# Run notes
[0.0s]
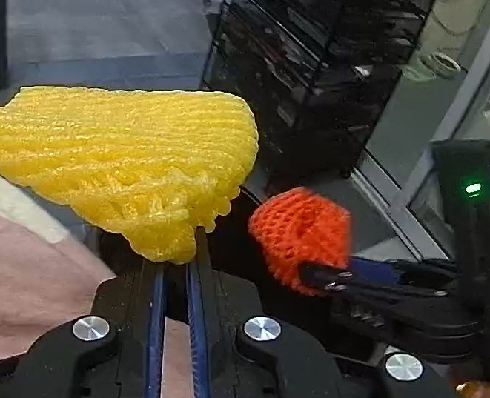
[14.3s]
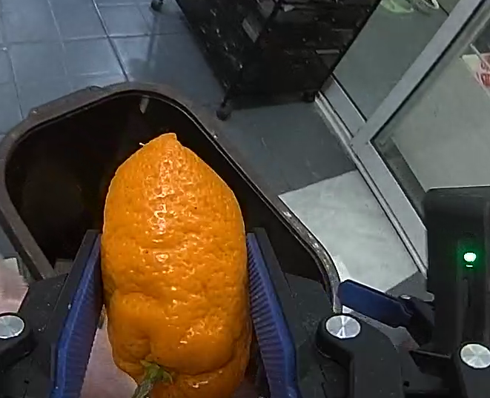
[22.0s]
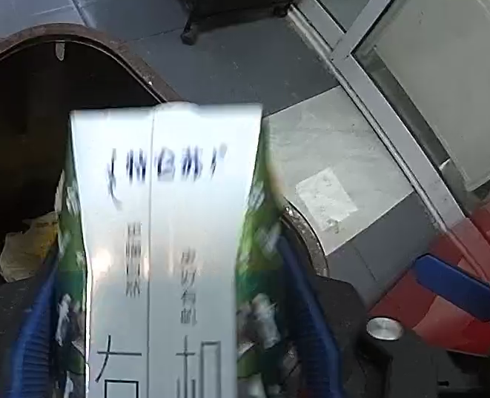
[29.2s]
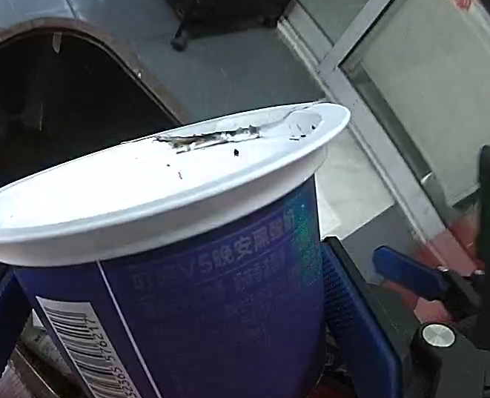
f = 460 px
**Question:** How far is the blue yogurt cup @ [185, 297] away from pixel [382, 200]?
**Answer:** The distance is about 44.3 inches.

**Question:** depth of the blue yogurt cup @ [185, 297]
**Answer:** 3.0 inches, roughly.

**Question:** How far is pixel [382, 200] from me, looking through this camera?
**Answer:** Around 44.9 inches.

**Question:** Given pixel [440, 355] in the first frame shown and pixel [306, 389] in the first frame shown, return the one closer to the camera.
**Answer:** Pixel [306, 389] in the first frame shown, I think.

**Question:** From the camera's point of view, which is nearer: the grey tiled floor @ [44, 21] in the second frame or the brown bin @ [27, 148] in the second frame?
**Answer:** Looks like the brown bin.

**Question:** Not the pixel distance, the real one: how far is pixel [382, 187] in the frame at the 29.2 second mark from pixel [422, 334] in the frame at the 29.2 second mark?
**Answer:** Straight line: 44.4 inches.

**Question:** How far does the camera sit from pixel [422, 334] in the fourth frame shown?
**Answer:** That's 3.2 inches.

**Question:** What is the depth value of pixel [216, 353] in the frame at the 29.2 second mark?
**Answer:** Pixel [216, 353] in the frame at the 29.2 second mark sits about 3.2 inches away.

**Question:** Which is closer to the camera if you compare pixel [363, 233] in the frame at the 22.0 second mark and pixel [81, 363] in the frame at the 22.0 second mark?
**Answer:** The nearer one is pixel [81, 363] in the frame at the 22.0 second mark.

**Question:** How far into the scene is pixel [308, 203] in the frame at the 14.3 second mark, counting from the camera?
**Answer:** It's 45.4 inches away.

